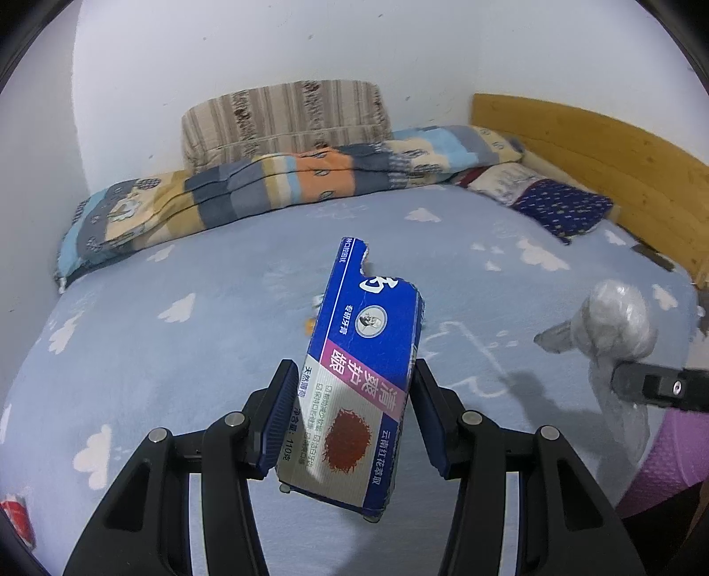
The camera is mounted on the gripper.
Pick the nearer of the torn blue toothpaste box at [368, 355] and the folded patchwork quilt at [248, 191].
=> the torn blue toothpaste box
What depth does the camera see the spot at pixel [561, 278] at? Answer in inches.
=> 16.3 in
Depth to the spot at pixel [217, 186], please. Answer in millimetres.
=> 664 mm
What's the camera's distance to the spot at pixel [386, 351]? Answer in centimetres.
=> 10.5 cm
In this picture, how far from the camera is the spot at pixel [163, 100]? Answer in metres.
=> 0.647 m
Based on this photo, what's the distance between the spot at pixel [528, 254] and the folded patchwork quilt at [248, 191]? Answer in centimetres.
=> 72.0 cm
